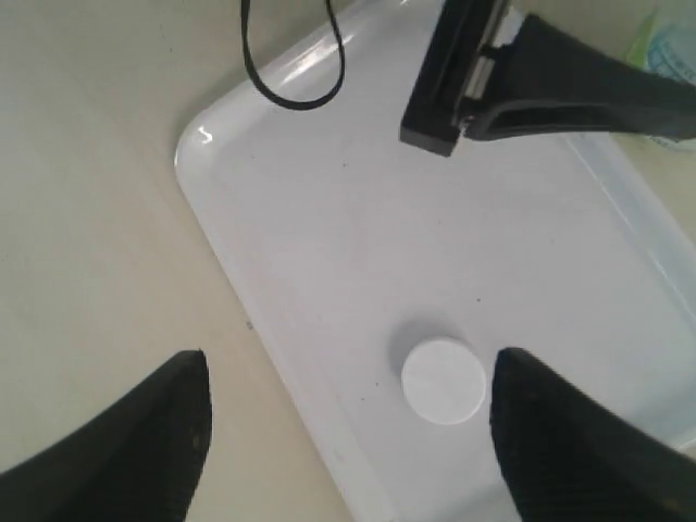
<question>How long would a straight line from the white bottle cap at (445,381) to the white tray at (327,218) be (cm)? Return JSON.</question>
<answer>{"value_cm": 11}</answer>
<question>Before the grasp: does the white bottle cap at (445,381) fit within a 2.7 centimeters grip aperture? Return JSON.</question>
<answer>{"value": false}</answer>
<question>the depth at the white tray at (327,218) (cm)? Return JSON.</question>
<answer>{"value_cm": 30}</answer>
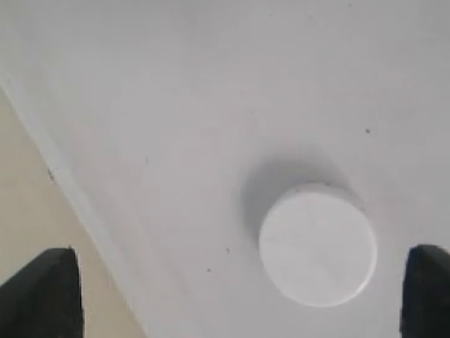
<question>Before the grasp: does the cap at (319,244) fit within a 8 centimeters grip aperture? Return JSON.</question>
<answer>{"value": true}</answer>
<question>the depth at the cap at (319,244) (cm)? Return JSON.</question>
<answer>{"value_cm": 22}</answer>
